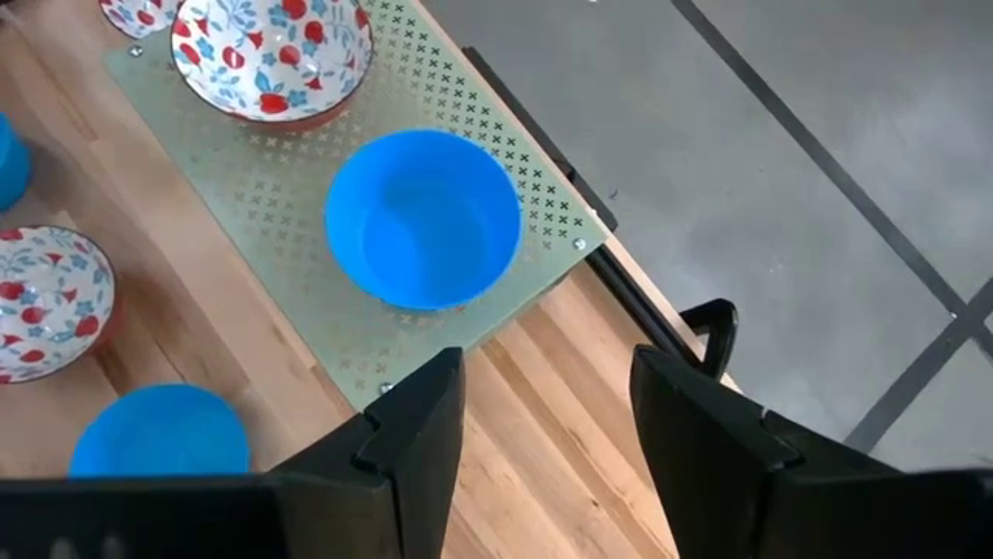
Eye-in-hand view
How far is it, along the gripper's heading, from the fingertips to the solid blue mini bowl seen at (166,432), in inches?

9.4 inches

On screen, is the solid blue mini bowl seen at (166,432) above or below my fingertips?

below

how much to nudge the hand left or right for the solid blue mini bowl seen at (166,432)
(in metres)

left: 0.285 metres

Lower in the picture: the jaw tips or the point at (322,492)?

the point at (322,492)

